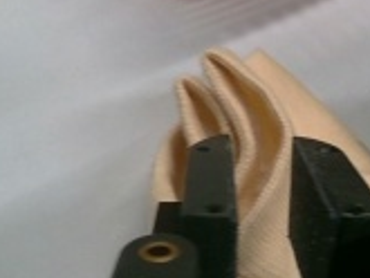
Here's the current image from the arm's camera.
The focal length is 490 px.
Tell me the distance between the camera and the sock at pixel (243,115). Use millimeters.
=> 164
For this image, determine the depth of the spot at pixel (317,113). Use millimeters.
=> 188
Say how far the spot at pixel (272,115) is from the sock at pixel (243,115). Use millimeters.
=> 10
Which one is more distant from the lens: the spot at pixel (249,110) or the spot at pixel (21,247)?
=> spot at pixel (249,110)
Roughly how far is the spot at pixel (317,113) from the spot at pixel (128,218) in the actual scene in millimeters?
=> 84
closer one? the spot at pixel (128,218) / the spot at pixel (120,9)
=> spot at pixel (128,218)
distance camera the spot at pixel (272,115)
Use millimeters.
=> 164
